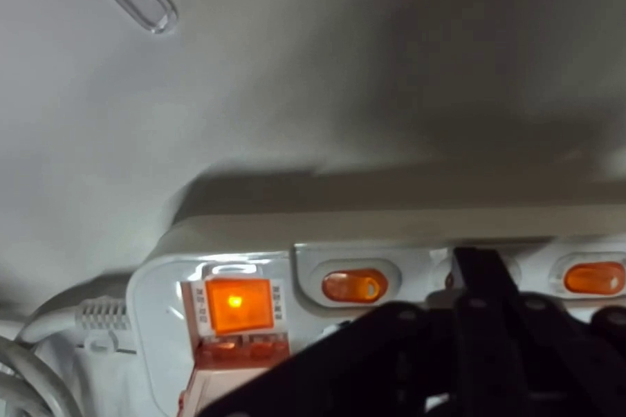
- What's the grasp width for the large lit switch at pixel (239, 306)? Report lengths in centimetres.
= 2.1
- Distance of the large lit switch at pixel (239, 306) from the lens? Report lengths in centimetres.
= 16.6
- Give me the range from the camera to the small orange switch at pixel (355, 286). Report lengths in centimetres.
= 16.6
